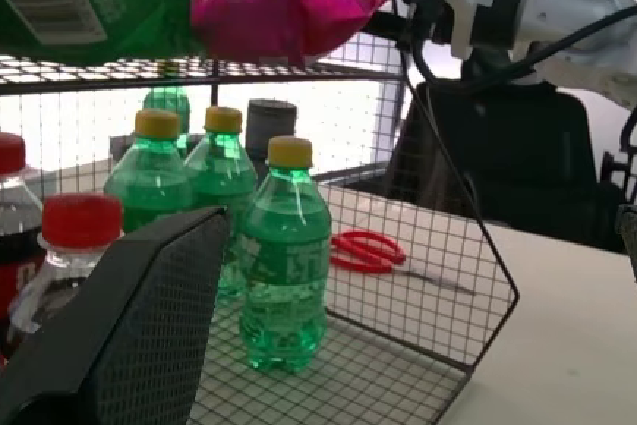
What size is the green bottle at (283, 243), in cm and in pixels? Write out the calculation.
Physical size: about 15.8 cm
Endpoints: (277, 367), (290, 136)
Size in the image = sqrt((290 - 277)^2 + (367 - 136)^2) = 231 px
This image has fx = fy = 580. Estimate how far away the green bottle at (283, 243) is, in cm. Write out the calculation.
Depth = focal length * physical size / size in the image = 580 * 15.8 / 231 = 39.7 cm
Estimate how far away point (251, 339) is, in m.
0.39
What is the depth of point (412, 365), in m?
0.42
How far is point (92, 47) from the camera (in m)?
0.20
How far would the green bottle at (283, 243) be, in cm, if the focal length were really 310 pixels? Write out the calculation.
Depth = focal length * physical size / size in the image = 310 * 15.8 / 231 = 21.2 cm
